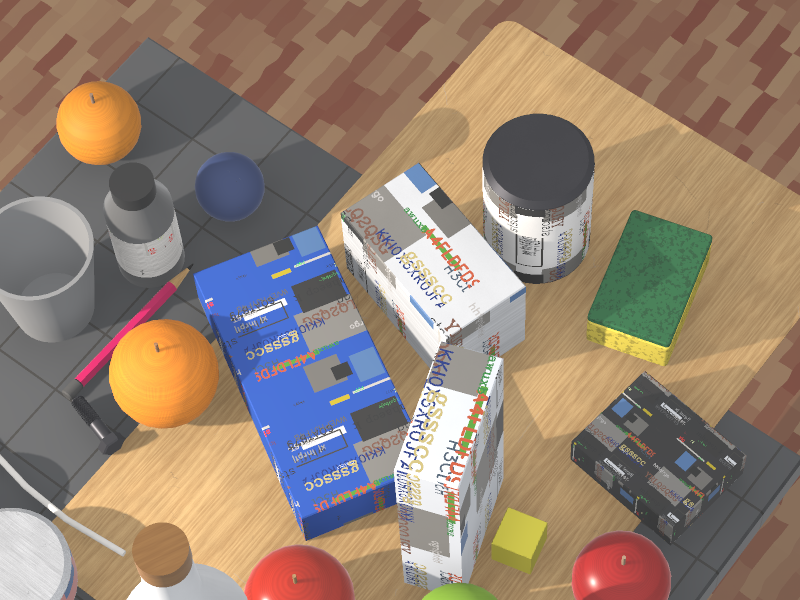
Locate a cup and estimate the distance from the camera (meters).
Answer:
(45, 265), 1.688 meters

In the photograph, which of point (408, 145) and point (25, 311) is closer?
point (25, 311)

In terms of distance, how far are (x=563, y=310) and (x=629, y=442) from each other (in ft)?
0.407

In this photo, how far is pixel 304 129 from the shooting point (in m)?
2.663

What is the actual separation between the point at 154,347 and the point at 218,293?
7.2 cm

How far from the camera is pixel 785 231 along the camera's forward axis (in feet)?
5.555

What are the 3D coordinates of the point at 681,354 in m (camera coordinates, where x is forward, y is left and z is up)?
(1.652, -0.191, -0.037)

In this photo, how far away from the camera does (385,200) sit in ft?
5.336

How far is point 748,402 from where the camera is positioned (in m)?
2.489

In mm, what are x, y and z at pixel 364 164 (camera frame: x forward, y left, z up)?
(2639, 38, 147)

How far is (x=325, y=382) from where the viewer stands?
160.9 cm

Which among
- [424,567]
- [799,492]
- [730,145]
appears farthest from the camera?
[730,145]

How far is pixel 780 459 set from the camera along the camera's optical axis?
5.296 feet

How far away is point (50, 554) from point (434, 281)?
0.305 meters

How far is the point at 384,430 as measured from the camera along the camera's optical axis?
1.591 meters

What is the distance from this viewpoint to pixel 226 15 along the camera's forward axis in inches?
107.76

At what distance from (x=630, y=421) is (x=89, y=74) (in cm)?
126.0

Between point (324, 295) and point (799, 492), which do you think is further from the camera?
point (799, 492)
